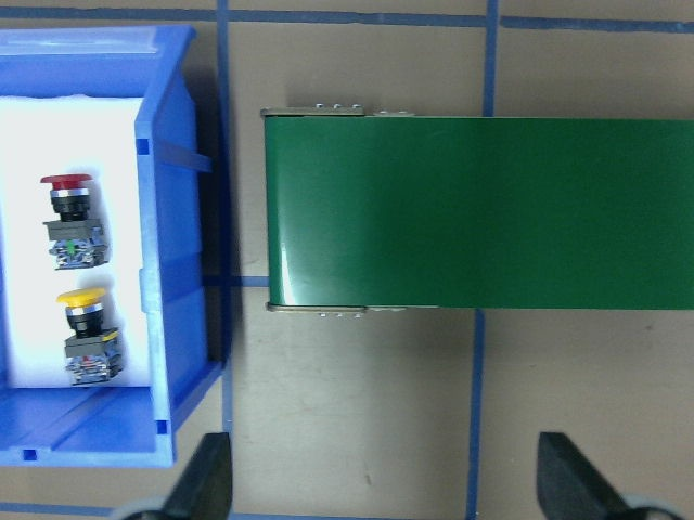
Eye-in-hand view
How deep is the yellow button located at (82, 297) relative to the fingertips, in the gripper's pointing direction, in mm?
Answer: about 257 mm
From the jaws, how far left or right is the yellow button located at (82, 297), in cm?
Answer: left 23.6 cm
